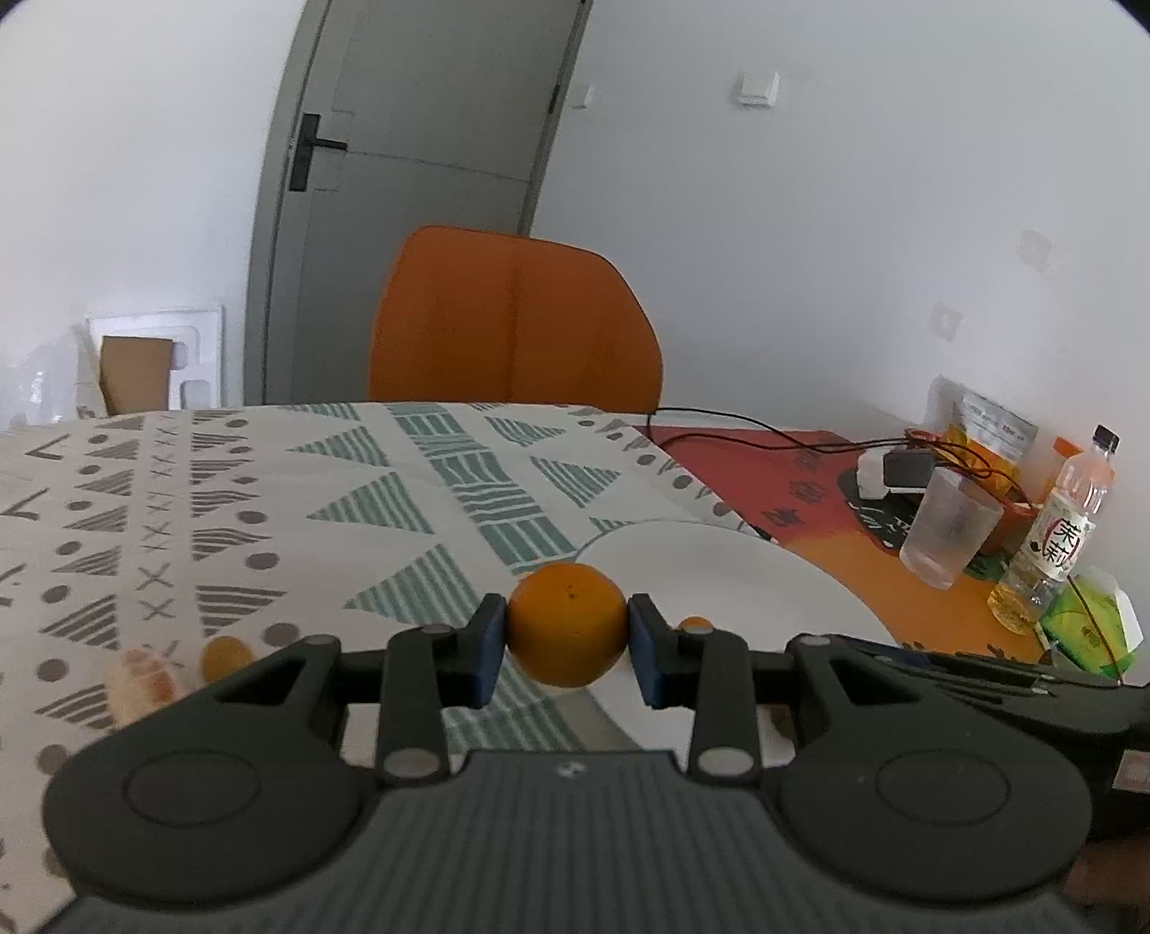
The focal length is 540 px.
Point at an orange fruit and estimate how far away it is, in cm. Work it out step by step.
Pixel: (565, 611)
Endpoints: (567, 562), (567, 687)
Apparent size = 687 - 562 = 125 px
Real size ~ 3.3 cm
Depth = focal length * real size / apparent size = 540 * 3.3 / 125 = 14.3 cm
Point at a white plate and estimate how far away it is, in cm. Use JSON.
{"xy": [748, 585], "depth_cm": 32.7}
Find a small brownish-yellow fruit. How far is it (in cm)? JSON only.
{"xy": [225, 653], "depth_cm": 18.4}
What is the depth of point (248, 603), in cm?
23.0
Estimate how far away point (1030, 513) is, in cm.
50.0
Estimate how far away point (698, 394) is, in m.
1.141
